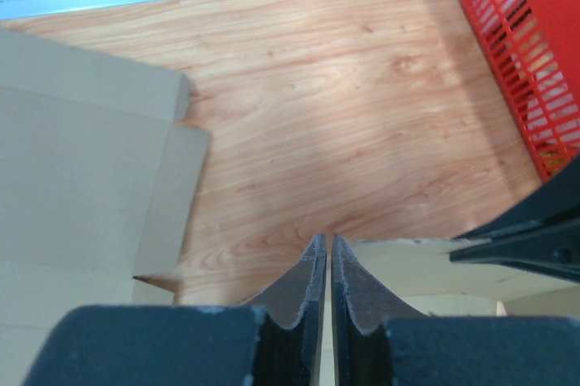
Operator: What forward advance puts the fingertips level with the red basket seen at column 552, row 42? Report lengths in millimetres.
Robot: The red basket seen at column 552, row 42: 345 millimetres.
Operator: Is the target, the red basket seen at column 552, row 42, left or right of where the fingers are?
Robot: Right!
